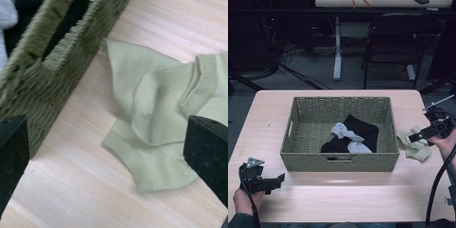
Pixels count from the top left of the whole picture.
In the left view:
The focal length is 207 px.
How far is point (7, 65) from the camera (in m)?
0.123
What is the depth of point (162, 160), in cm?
21.4
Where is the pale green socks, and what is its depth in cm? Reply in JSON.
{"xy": [167, 124], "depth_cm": 21.8}
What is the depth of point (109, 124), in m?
0.229
